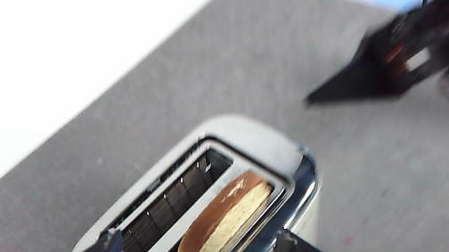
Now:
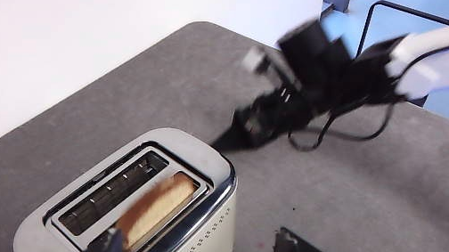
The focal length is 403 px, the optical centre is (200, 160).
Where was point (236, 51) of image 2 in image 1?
[291, 3]
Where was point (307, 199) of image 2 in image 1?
[400, 179]
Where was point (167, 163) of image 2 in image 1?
[230, 161]
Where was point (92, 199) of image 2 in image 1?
[149, 212]
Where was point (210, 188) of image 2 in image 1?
[288, 189]
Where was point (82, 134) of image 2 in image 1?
[131, 125]
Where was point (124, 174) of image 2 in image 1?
[182, 179]
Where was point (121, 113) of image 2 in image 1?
[170, 96]
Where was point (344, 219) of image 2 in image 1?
out of view
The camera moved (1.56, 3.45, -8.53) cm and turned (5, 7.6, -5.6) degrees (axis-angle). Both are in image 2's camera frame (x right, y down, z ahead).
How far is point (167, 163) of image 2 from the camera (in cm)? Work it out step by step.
In image 1: (230, 161)
Lens distortion: small
Without the rotation = (230, 161) rotated by (-5, -7.6, 5.6) degrees = (175, 197)
Parallax in y = 197 - 163 = 34 px
Pixels from centre = 197 - 160 = 37 px
Depth = (focal length * move down - pixels from centre * move ahead) / parallax = (403 * 3.45 - 37 * (-8.53)) / 34 = (1390.35 - (-315.61)) / 34 = 1705.96 / 34 = 50.2 cm
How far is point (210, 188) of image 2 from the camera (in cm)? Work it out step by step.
In image 1: (288, 189)
Lens distortion: small
Without the rotation = (288, 189) rotated by (-5, -7.6, 5.6) degrees = (229, 230)
Parallax in y = 230 - 188 = 42 px
Pixels from centre = 230 - 160 = 70 px
Depth = (focal length * move down - pixels from centre * move ahead) / parallax = (403 * 3.45 - 70 * (-8.53)) / 42 = (1390.35 - (-597.1)) / 42 = 1987.45 / 42 = 47.3 cm
